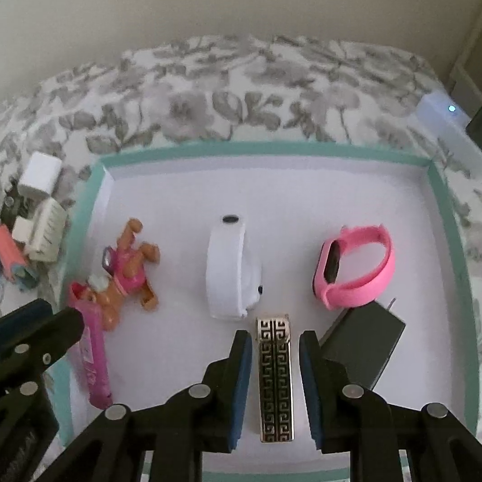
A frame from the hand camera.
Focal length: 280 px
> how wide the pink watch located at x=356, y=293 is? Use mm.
~48 mm
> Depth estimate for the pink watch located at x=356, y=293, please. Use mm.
~150 mm
